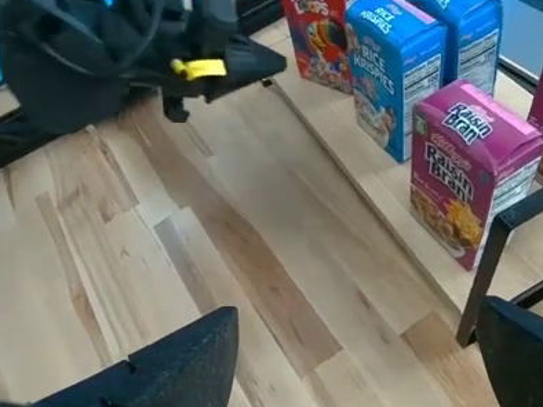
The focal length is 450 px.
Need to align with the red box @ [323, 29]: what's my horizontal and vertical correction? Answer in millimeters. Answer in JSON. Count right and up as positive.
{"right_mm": -1, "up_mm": 94}
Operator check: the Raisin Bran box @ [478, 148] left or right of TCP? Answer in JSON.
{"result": "right"}
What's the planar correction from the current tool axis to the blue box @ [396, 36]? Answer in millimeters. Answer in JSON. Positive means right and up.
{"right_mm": 48, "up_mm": 80}
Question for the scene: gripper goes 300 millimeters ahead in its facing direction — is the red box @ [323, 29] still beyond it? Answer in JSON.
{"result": true}
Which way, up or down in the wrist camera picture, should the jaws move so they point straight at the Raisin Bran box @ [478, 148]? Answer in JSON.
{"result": "up"}
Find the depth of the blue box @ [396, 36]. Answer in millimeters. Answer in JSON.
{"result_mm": 317}
